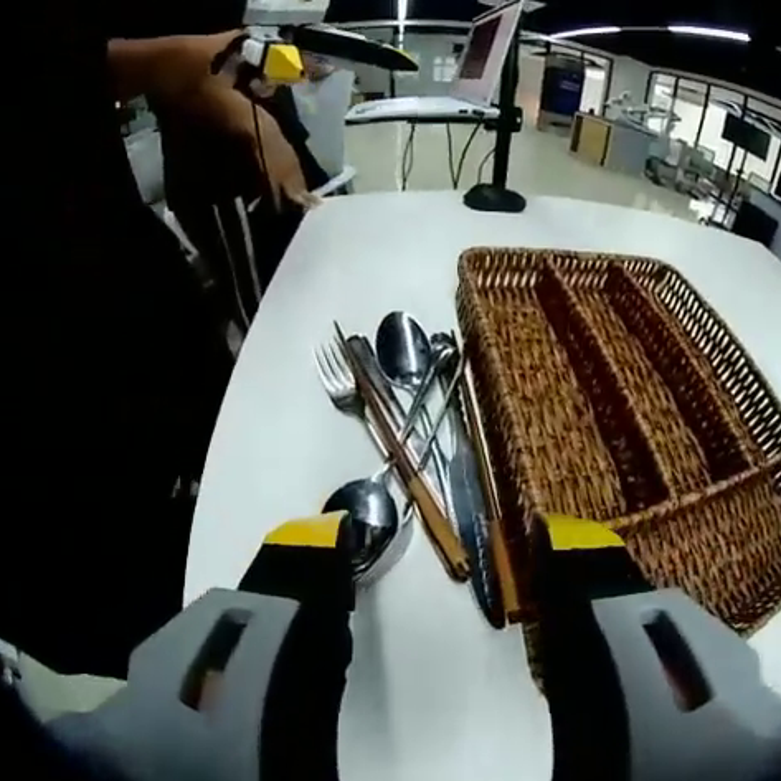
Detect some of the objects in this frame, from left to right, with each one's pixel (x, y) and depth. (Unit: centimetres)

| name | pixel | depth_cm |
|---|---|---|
| silver fork | [336, 377] | 25.9 |
| metal spoon | [405, 355] | 25.8 |
| brown wooden chopstick | [449, 550] | 16.0 |
| metal knife | [464, 487] | 20.4 |
| brown wooden chopstick | [509, 590] | 15.4 |

